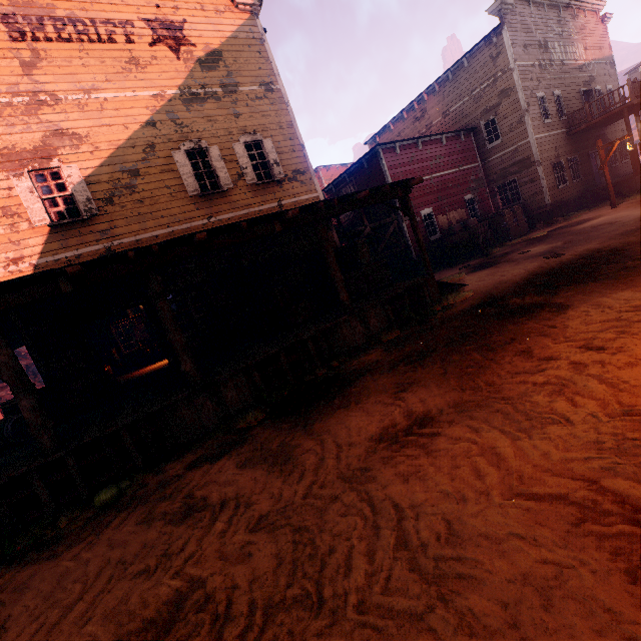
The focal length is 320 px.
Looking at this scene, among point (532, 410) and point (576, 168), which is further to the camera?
point (576, 168)

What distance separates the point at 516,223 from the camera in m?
18.3

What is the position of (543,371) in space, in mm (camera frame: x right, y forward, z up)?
(2933, 4219, -666)

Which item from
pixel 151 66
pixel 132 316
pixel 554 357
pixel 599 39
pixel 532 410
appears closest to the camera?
pixel 532 410

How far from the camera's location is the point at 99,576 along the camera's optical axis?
138 inches

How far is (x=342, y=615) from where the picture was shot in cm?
219

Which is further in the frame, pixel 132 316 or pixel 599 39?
pixel 599 39

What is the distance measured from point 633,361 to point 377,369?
3730mm

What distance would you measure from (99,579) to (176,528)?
816 millimetres

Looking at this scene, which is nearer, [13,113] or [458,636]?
[458,636]

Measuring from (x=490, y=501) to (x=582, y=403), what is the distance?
5.34 feet

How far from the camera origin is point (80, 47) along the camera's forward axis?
8.91m

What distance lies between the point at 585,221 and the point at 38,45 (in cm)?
2125

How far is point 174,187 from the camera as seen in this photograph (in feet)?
32.5

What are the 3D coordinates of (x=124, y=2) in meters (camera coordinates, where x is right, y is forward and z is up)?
(-5.79, 9.48, 9.40)

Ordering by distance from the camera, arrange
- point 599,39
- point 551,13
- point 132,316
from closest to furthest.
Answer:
point 132,316
point 551,13
point 599,39

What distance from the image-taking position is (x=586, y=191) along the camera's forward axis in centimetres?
2023

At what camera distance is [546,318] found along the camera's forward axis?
19.1 feet

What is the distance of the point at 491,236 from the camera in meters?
17.0

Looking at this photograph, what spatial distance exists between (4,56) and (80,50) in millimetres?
1756

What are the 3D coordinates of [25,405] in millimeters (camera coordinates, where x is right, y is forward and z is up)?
(-4760, 5172, -1366)

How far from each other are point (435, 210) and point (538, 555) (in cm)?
1861

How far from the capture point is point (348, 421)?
475 cm
